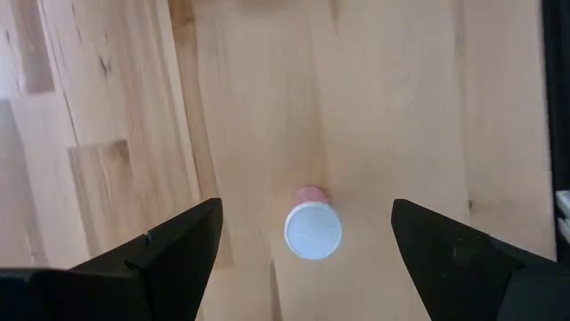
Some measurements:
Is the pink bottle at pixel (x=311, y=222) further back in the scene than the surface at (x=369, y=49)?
nope
